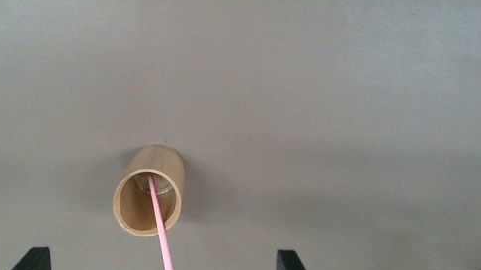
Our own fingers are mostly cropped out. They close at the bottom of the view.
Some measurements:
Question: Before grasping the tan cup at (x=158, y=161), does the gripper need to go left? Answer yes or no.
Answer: yes

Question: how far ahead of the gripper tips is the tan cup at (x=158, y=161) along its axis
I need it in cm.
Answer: 31.0

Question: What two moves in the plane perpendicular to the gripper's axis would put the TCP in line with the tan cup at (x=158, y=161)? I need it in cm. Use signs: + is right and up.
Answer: (-2.9, -2.9)

